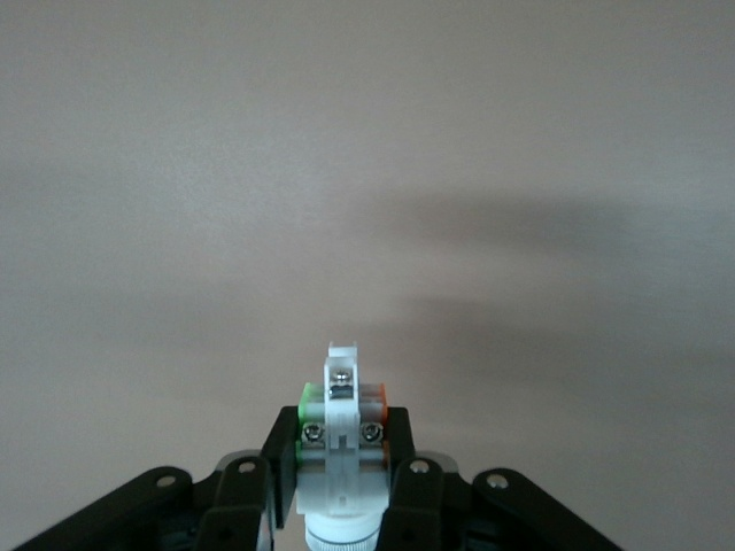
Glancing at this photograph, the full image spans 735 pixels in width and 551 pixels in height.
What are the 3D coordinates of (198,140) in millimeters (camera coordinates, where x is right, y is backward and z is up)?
(-113, -289, 91)

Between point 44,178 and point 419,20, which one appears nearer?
point 419,20

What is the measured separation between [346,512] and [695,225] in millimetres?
273

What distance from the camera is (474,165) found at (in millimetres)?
279

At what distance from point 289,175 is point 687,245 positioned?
25.6cm

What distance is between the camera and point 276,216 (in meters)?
0.29

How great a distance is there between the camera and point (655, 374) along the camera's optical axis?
0.961 ft

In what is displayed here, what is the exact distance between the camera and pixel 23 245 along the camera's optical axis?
30.9 cm

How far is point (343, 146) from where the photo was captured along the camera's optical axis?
0.28m

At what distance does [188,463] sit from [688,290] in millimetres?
364

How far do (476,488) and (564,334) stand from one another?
21.1cm

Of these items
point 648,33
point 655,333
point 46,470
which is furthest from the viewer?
point 46,470

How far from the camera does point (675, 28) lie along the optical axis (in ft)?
0.85

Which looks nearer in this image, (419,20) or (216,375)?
(419,20)

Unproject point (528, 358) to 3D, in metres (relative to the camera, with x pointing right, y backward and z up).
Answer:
(0.106, -0.297, -0.052)

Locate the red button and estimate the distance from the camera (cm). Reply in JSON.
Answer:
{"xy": [341, 441], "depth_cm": 13.8}

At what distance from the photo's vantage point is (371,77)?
27.5 cm

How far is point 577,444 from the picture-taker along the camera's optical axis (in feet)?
1.00
